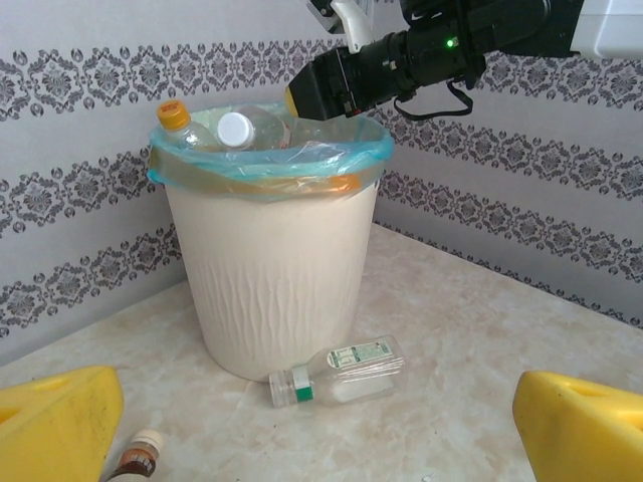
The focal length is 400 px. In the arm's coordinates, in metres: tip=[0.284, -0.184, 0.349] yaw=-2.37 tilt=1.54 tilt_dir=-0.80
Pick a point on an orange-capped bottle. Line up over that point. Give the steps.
Orange-capped bottle: pixel (172, 116)
Going straight down, the gripper lands: below the image
Offset right in the image ≈ -0.148 m
Offset up in the image ≈ 0.344 m
Image right, in the arm's axes = (cos(yaw), sin(yaw)) = (cos(-2.37), sin(-2.37)) = (-0.717, -0.697)
Image up, in the arm's axes = (-sin(yaw), cos(yaw)) = (0.697, -0.717)
Move = offset right × image right + offset up × image up = -0.148 × (-0.717, -0.697) + 0.344 × (0.697, -0.717) = (0.346, -0.143) m
New position = tip + move = (0.284, -0.184) + (0.346, -0.143) = (0.630, -0.327) m
Distance to move = √(0.346² + (-0.143)²) = 0.374 m
Already lined up (within 0.02 m)? 0.374 ≥ 0.02, so no
